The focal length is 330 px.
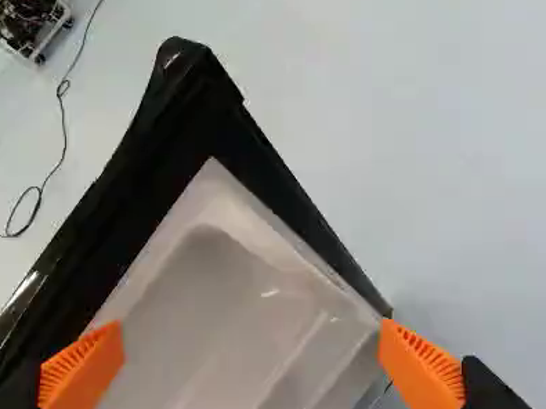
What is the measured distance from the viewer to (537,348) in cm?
68.0

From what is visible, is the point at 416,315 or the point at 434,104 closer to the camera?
the point at 416,315

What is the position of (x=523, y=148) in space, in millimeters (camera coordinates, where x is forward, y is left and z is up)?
(884, -619, 133)

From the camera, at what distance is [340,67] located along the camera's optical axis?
1.278 meters

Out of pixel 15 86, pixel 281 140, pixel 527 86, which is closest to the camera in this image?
pixel 527 86

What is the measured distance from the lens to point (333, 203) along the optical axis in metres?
1.039

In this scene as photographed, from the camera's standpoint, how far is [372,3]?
1352 mm

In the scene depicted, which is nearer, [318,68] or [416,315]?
[416,315]

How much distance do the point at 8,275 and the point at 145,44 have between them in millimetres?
1514

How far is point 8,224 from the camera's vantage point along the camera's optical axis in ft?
6.223

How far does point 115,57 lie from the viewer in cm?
212.7

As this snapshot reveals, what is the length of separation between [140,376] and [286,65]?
1.362 m

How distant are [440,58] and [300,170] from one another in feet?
1.736

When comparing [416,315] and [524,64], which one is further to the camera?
[524,64]

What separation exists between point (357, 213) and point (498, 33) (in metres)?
0.657

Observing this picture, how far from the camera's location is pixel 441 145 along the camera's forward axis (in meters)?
0.978

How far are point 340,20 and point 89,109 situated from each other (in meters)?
1.498

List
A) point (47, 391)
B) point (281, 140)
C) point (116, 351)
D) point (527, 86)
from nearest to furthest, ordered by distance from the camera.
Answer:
point (47, 391)
point (116, 351)
point (527, 86)
point (281, 140)

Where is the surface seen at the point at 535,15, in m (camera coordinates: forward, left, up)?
(1.038, -0.732, 0.520)

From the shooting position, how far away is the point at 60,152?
6.432ft

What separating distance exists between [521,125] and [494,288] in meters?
0.435

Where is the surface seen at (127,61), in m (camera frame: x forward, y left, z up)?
(2.033, 0.858, 0.828)

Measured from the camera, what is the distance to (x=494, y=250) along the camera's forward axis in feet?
2.629
